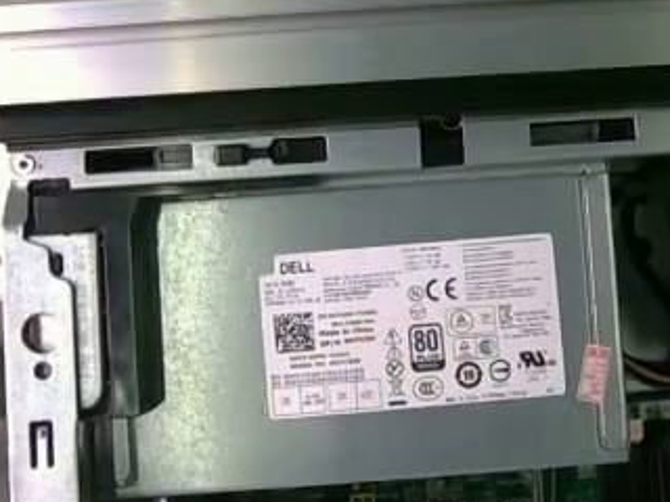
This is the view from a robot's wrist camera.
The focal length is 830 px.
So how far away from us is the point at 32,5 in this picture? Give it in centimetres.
The point at 32,5 sits about 38.8 centimetres away.
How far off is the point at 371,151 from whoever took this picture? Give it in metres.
0.207 metres.
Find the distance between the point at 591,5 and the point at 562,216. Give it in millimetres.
Roughly 199 millimetres.
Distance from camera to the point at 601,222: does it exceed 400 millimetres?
No.
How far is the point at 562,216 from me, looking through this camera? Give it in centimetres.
Looks like 21.3 centimetres.
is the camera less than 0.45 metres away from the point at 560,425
Yes.
